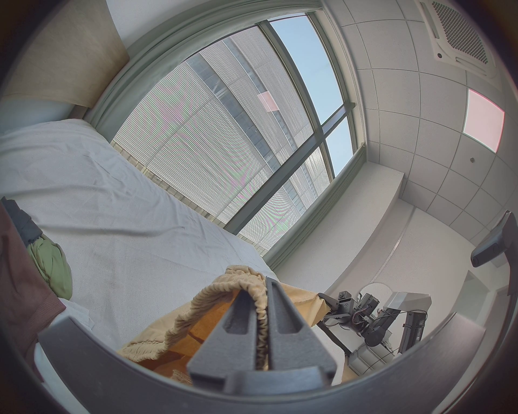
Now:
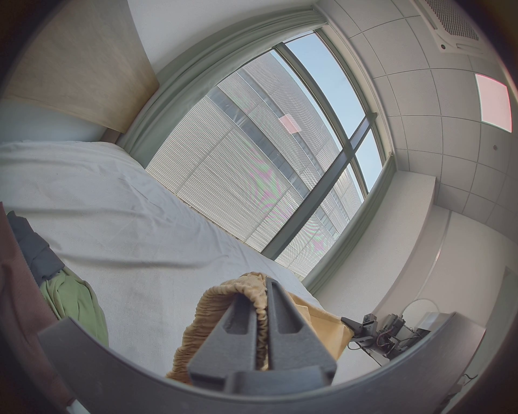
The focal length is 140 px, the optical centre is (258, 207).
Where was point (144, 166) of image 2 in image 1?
[109, 140]
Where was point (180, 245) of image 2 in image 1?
[137, 216]
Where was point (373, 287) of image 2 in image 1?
[330, 266]
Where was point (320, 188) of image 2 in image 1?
[286, 168]
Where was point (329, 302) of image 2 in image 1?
[288, 277]
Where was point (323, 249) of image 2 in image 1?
[285, 227]
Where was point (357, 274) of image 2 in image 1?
[317, 253]
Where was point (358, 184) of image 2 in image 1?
[326, 168]
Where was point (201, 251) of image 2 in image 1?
[156, 221]
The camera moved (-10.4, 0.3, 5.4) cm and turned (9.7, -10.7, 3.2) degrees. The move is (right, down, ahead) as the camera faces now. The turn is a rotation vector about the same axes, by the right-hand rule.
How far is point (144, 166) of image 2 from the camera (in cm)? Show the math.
Same point in image 1: (109, 140)
Lens distortion: too large to triangulate
Estimated depth ≈ 75.9 cm
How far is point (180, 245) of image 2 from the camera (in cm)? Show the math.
Same point in image 1: (137, 216)
Lens distortion: too large to triangulate
Estimated depth ≈ 45.8 cm
